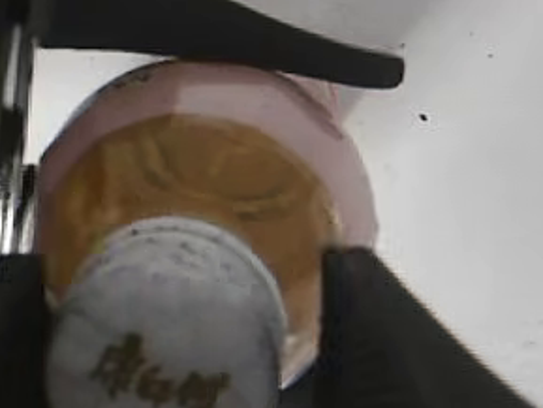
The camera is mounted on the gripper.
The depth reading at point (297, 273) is 14.2 cm.
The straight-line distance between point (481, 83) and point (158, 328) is 23.0 cm.
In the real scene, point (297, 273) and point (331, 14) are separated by 18.6 cm, point to point.
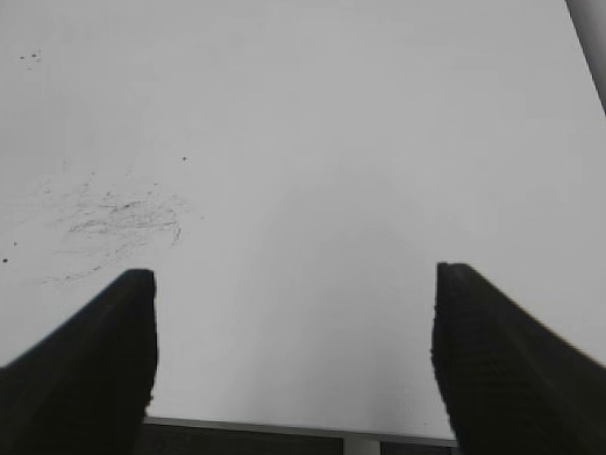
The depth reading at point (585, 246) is 41.6 cm.
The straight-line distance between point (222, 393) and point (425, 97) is 29.5 cm.
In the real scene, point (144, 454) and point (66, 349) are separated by 104.6 cm, point to point.
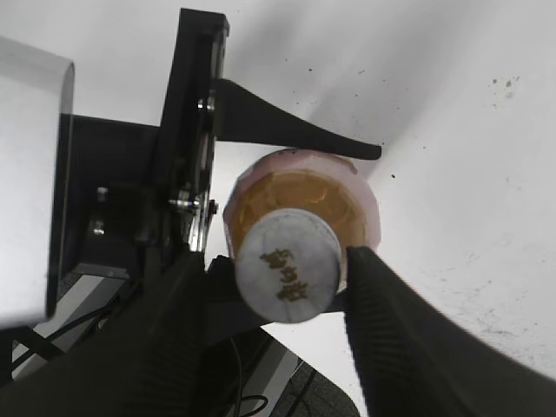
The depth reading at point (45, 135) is 9.8 cm.
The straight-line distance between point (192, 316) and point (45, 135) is 5.4 cm.
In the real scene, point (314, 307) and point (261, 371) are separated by 73.1 cm, point to point.
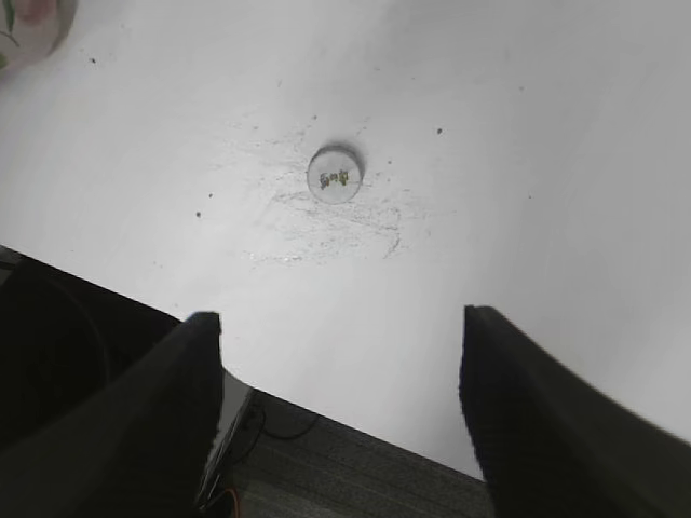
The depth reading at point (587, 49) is 26.2 cm.
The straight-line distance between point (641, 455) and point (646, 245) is 26.2 cm.
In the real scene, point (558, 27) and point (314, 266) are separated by 17.6 cm, point to point.
